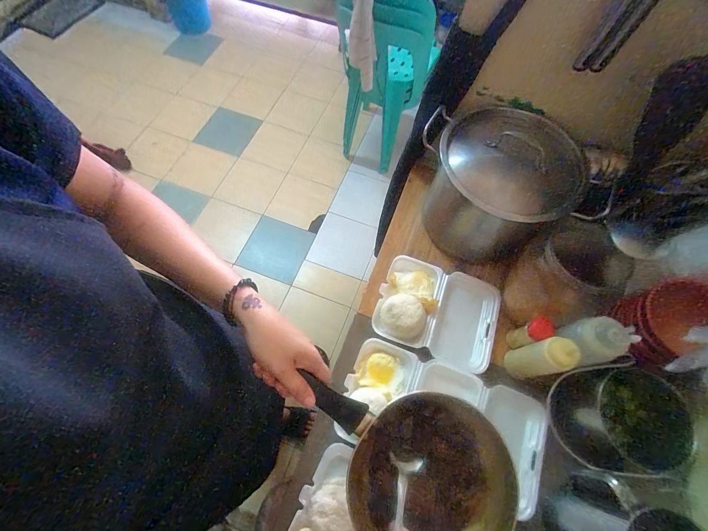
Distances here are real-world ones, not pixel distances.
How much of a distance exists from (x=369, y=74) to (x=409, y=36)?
19.7 centimetres

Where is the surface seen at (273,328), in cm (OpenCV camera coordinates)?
(-8.7, 6.8, 35.3)

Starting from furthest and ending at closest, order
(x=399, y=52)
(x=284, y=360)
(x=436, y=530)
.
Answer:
1. (x=399, y=52)
2. (x=436, y=530)
3. (x=284, y=360)

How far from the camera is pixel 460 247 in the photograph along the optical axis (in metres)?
0.69

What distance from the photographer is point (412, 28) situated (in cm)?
122.9

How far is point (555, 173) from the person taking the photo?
54.6cm

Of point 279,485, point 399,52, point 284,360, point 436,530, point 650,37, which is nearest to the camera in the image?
point 284,360

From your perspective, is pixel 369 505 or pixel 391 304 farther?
pixel 391 304

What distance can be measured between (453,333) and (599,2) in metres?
0.55

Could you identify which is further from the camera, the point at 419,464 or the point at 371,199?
the point at 371,199

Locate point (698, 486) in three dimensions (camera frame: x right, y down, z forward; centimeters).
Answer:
(47.1, 30.2, 44.9)

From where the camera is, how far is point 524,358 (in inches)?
21.73

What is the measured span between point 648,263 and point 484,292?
0.24 meters

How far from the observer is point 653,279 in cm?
49.1

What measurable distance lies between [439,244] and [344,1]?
122.4 centimetres

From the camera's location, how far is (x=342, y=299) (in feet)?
5.30

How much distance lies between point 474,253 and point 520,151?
21.5 cm

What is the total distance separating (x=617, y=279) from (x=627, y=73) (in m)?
0.32

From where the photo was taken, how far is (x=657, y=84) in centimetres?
48.8

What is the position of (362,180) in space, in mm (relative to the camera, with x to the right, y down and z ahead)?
(51, -500, 1931)

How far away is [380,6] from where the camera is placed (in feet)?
4.00

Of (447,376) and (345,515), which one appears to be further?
(447,376)

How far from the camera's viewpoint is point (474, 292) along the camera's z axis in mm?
645
